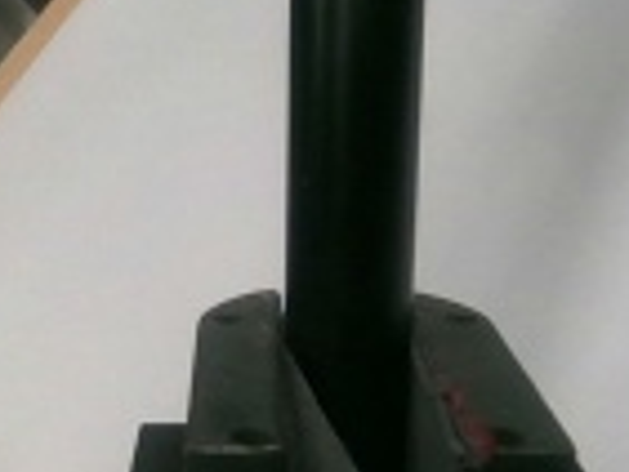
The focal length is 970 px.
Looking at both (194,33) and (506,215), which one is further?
(194,33)

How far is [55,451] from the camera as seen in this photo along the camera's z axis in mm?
238

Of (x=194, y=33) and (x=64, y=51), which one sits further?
(x=64, y=51)

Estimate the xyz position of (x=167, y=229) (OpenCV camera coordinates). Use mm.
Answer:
(-44, -2, 283)

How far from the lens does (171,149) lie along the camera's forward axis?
0.31 m

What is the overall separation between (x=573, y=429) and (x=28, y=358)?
6.58 inches

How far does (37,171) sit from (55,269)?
71mm

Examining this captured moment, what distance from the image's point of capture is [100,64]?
0.39m

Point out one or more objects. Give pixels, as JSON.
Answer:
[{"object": "black rod", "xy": [359, 131]}]

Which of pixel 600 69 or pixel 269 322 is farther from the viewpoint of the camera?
pixel 600 69

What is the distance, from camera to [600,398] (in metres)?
0.17

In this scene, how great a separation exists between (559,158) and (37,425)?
147 millimetres

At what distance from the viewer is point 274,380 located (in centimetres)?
8.6

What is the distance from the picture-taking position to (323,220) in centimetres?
9.3

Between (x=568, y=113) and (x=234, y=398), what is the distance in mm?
161

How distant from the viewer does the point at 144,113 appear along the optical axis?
34.1cm

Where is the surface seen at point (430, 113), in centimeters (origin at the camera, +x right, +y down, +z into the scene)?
(2.9, -3.0, 25.2)

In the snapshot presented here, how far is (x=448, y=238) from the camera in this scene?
21.7 centimetres
